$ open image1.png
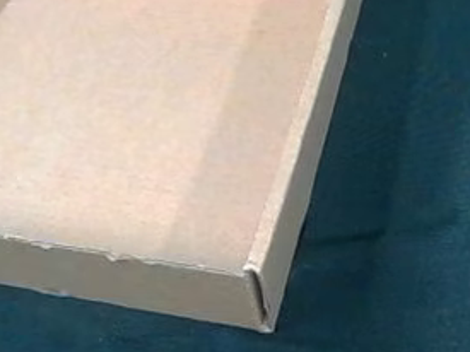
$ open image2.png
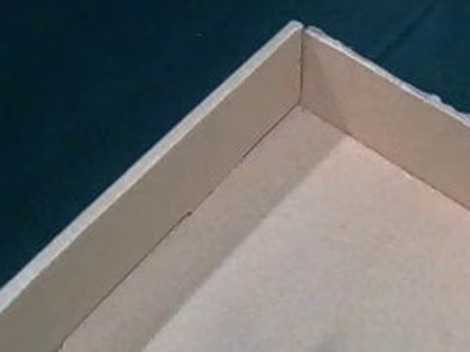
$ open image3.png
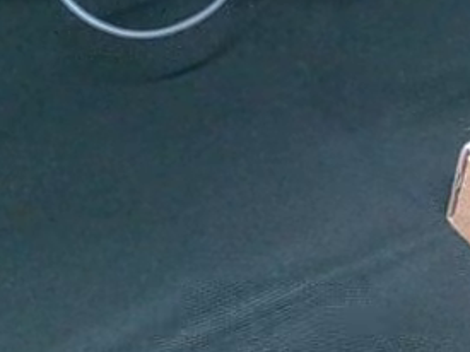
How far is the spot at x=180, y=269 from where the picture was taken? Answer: Roughly 246 millimeters.
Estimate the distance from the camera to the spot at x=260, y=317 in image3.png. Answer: 231 millimeters, roughly.
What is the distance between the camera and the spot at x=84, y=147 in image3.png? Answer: Around 288 millimeters.
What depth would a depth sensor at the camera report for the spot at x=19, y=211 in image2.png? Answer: Close to 250 millimeters.
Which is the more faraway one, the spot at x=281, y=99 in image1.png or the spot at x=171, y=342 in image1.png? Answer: Probably the spot at x=281, y=99 in image1.png.
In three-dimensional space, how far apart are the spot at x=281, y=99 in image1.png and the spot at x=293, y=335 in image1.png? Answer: Looks like 107 millimeters.
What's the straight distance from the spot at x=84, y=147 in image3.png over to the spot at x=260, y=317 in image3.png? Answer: That's roughly 109 millimeters.
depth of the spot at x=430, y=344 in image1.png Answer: That's 219 millimeters.
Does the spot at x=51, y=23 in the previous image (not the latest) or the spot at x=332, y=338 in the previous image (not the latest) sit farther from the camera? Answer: The spot at x=51, y=23 in the previous image (not the latest) sits farther back.
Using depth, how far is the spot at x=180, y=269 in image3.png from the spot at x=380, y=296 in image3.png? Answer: They're about 73 millimeters apart.
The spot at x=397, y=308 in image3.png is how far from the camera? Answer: Close to 228 millimeters.
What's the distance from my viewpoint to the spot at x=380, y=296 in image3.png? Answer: It's 232 millimeters away.
